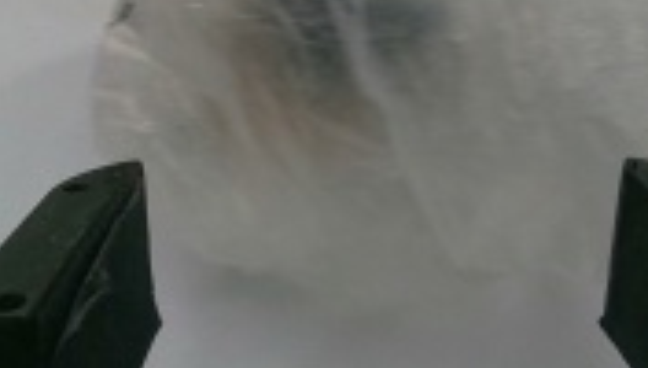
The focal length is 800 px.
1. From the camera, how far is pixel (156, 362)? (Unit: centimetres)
Close to 23.1 cm.
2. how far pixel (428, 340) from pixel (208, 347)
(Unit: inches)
Roughly 2.6 in in a straight line.
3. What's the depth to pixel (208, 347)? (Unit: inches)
I'd estimate 9.3 in.
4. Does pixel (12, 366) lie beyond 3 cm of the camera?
yes
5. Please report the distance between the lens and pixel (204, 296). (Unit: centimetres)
The depth is 25.4 cm.
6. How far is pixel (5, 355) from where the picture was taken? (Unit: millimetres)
It's about 67 mm away.
